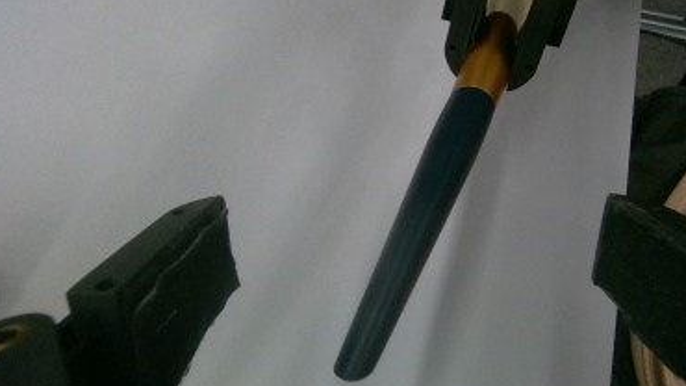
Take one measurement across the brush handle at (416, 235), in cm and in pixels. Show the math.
Real size ~ 1.3 cm
Opposite edges: (394, 226), (433, 243)
Apparent size = sqrt((433 - 394)**2 + (243 - 226)**2) = 43 px
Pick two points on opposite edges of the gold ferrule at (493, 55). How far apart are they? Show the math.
Real size ~ 1.5 cm
Opposite edges: (473, 48), (510, 62)
Apparent size = sqrt((510 - 473)**2 + (62 - 48)**2) = 40 px
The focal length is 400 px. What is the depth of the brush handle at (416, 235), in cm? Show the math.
Distance = focal length * real size / apparent size = 400 * 1.3 / 43 = 12.1 cm
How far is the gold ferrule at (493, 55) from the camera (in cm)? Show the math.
Distance = focal length * real size / apparent size = 400 * 1.5 / 40 = 15.0 cm
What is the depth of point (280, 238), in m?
0.21
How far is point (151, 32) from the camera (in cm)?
27.1
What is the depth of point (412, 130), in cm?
23.8
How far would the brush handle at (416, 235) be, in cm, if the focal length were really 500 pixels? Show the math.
Distance = focal length * real size / apparent size = 500 * 1.3 / 43 = 15.1 cm
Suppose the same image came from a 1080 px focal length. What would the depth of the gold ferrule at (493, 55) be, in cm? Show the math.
Distance = focal length * real size / apparent size = 1080 * 1.5 / 40 = 40.5 cm
